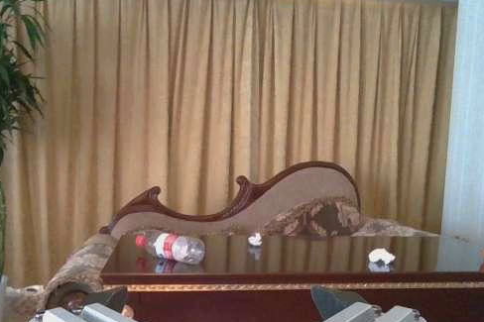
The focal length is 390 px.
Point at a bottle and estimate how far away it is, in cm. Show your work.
Position in the image: (186, 250)
Edge pixels: (167, 259), (172, 233)
Size in the image = √((172 − 167)² + (259 − 233)²) = 26 px
Real size ≈ 6.6 cm
Distance = focal length × real size ÷ size in the image = 390 × 6.6 ÷ 26 = 99.0 cm
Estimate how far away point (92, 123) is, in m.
2.919
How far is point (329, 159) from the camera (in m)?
3.130
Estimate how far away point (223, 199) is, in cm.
305.8
